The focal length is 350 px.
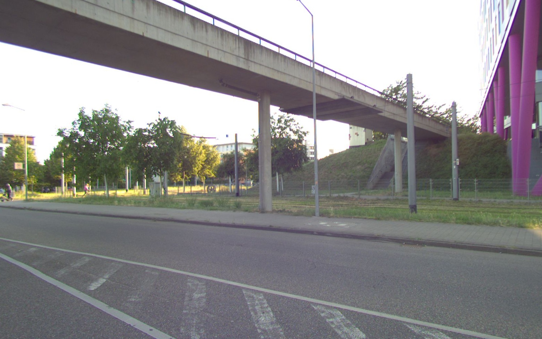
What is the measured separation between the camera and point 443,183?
31762mm

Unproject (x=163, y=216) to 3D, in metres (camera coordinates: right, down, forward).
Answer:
(-5.07, 2.15, 16.28)

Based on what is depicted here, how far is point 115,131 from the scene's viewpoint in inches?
1077

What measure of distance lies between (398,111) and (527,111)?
824 centimetres

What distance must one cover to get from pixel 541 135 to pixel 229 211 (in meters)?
37.7

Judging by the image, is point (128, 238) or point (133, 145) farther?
point (133, 145)

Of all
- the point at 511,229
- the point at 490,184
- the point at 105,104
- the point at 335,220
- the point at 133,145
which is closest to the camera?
the point at 511,229

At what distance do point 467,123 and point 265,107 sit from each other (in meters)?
68.2

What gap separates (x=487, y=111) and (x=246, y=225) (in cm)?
4674

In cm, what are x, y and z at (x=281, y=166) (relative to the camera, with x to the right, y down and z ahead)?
(117, -28, 3730)

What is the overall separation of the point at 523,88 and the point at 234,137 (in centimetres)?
2346

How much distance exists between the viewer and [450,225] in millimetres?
10966

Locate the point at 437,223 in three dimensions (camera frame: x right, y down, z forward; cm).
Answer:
(550, 174, 1132)

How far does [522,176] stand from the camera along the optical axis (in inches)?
925

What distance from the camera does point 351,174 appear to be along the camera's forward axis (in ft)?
133

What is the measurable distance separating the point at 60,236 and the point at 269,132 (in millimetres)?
10194

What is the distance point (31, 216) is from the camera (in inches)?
709

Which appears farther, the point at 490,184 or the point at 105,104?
the point at 490,184

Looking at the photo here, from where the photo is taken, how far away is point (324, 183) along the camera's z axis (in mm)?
40659

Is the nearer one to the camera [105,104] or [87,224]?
[87,224]

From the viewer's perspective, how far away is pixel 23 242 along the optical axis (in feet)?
29.6

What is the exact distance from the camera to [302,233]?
10840 mm

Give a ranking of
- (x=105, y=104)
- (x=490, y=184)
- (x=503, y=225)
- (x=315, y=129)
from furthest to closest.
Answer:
(x=490, y=184) > (x=105, y=104) > (x=315, y=129) > (x=503, y=225)
